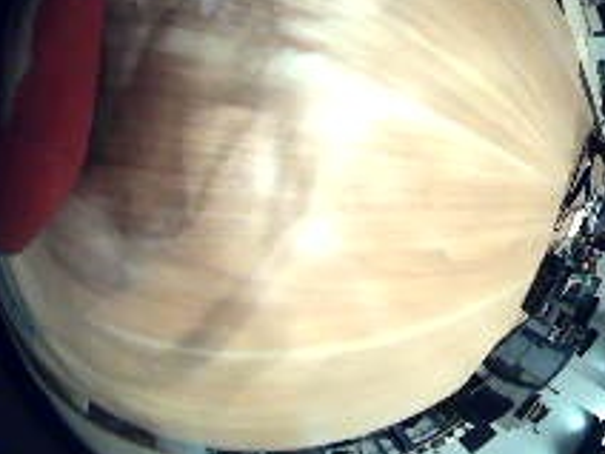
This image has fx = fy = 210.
Operator: please estimate depth for the surface at column 263, row 52
[a] 6.7 cm
[b] 3.3 cm
[c] 1.6 cm
Robot: [a] 6.7 cm
Operator: please estimate depth for the surface at column 432, row 344
[a] 10.2 cm
[b] 19.2 cm
[c] 36.2 cm
[d] 5.4 cm
Robot: [b] 19.2 cm
Operator: please estimate depth for the surface at column 455, row 58
[a] 3.9 cm
[b] 13.7 cm
[c] 2.0 cm
[d] 7.3 cm
Robot: [d] 7.3 cm
Operator: please estimate depth for the surface at column 492, row 272
[a] 7.7 cm
[b] 16.9 cm
[c] 1.6 cm
[d] 3.6 cm
Robot: [b] 16.9 cm
Operator: please estimate depth for the surface at column 343, row 255
[a] 11.6 cm
[b] 17.8 cm
Robot: [a] 11.6 cm
Operator: please estimate depth for the surface at column 483, row 158
[a] 15.5 cm
[b] 10.6 cm
Robot: [b] 10.6 cm
Operator: Could you tell me how far apart the surface at column 455, row 58 and the surface at column 343, row 255 really are?
[a] 83.4 cm
[b] 24.2 cm
[c] 13.1 cm
[d] 45.0 cm
Robot: [c] 13.1 cm
Operator: Estimate the distance from the camera to the surface at column 309, row 115.
[a] 8.1 cm
[b] 37.3 cm
[c] 17.4 cm
[d] 3.8 cm
Robot: [a] 8.1 cm
